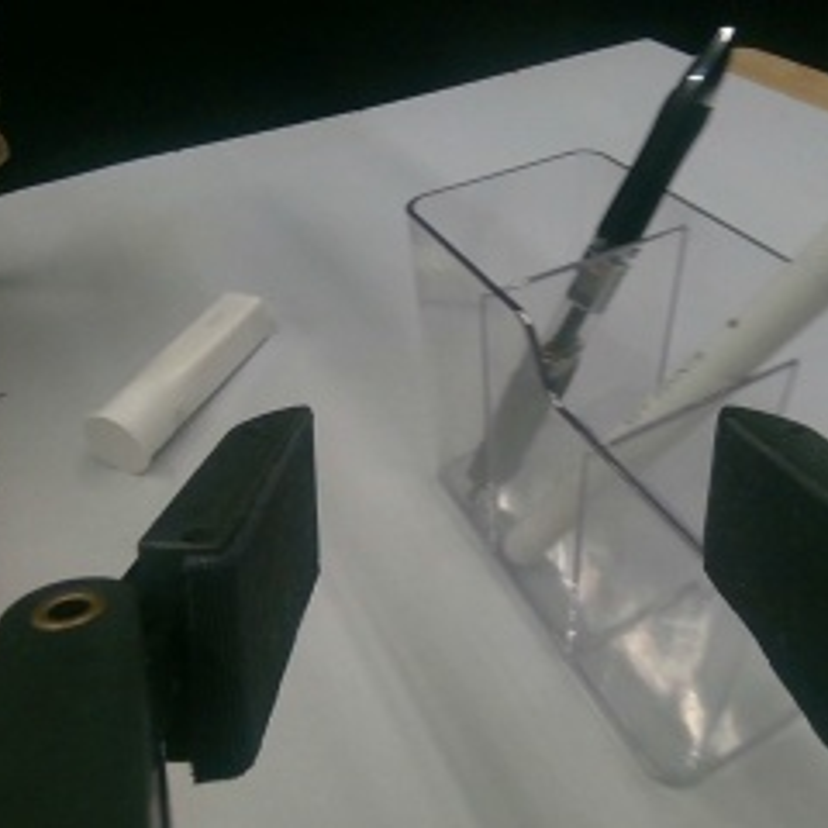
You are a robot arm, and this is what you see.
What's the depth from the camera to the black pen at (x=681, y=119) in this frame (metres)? 0.177 metres
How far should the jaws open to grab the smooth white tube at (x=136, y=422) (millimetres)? 23 millimetres
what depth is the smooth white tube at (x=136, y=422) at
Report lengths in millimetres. 262 millimetres
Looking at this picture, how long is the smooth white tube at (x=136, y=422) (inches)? 3.6 inches
